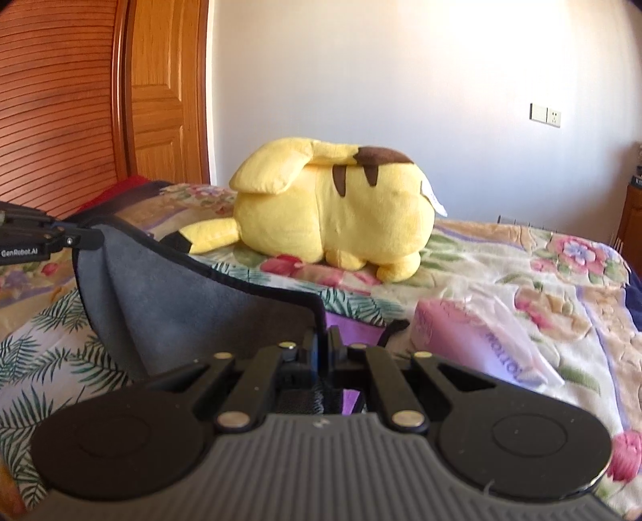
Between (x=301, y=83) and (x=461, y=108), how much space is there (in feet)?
2.73

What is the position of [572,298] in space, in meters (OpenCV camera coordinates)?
(0.483, 0.069, 0.422)

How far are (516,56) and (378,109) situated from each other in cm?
77.2

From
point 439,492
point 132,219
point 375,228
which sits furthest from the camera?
point 132,219

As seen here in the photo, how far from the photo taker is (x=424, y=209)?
17.99 inches

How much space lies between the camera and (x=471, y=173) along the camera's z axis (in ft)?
4.15

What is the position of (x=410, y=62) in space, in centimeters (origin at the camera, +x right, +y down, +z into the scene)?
(41.8, -95.7, 113.7)

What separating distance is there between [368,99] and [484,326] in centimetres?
136.1

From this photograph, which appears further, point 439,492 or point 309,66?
point 309,66

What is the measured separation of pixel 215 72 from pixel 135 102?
24.37 inches

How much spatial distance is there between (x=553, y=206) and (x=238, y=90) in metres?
1.86

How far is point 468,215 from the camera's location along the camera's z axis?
4.450 feet

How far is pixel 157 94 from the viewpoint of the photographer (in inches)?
49.01

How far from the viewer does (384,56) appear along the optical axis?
116.9 centimetres

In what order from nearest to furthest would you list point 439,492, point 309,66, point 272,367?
point 439,492 → point 272,367 → point 309,66

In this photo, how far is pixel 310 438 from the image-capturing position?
51 mm

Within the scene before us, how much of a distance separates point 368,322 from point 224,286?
22.9 centimetres

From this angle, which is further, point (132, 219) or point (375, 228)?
point (132, 219)

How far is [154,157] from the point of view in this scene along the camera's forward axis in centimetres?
136.8

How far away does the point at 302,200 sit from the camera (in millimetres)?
509

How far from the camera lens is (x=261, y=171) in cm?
49.1

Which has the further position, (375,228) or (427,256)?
(427,256)

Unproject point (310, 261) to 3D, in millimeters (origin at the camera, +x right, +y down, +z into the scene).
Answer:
(-22, -3, 537)
